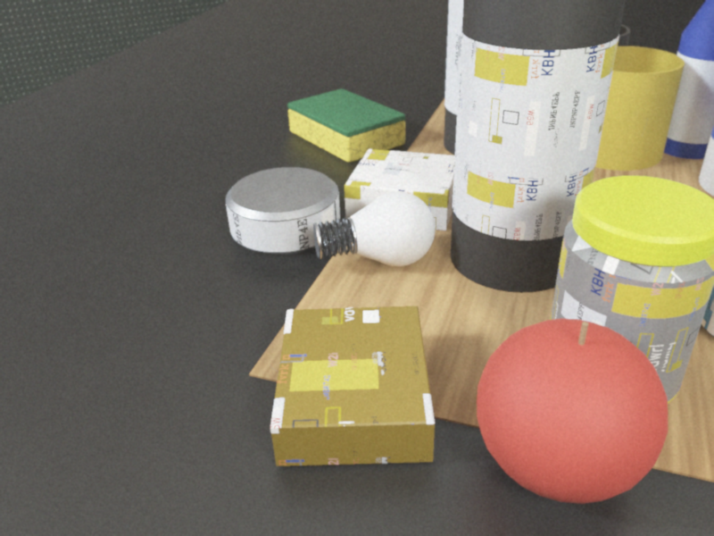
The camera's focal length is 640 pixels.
the bulb at (380, 231) or the sponge at (346, 124) nearer to camera
Answer in a sentence. Between the bulb at (380, 231) and the sponge at (346, 124), the one closer to the camera is the bulb.
How far is point (589, 408) to the sponge at (346, 124), in inches? Round it. Answer in a sentence. Between point (589, 408) and the sponge at (346, 124), the distance is 16 inches.
Could you work out the distance between the jar at (640, 266) and the box at (352, 389), in inches? Round it. Answer in a sentence. The direct distance between the jar at (640, 266) and the box at (352, 389) works out to 6 inches.
Can you tell me whether the box at (352, 389) or point (561, 222) is closer to the camera? Answer in a sentence. Between the box at (352, 389) and point (561, 222), the one that comes first in depth is the box at (352, 389).
What's the distance between the bulb at (380, 231) and point (405, 330), in inches? Round it. Answer in a sentence. A straight line from the bulb at (380, 231) to point (405, 330) would be 4 inches long.
What distance is there between point (199, 376) and point (651, 347), in inches? Round it. Tell me briefly. Straight-line distance, point (199, 376) to point (651, 347): 9 inches.
I want to know how far the jar at (640, 266) is from the camera. In inches, please. Round it. Answer in a sentence. In this image, the depth of the jar at (640, 266) is roughly 11 inches.
Camera-to-point (651, 347) range, in inches? Round it. Answer in a sentence. Along the camera's viewing axis, point (651, 347) is 12 inches out.
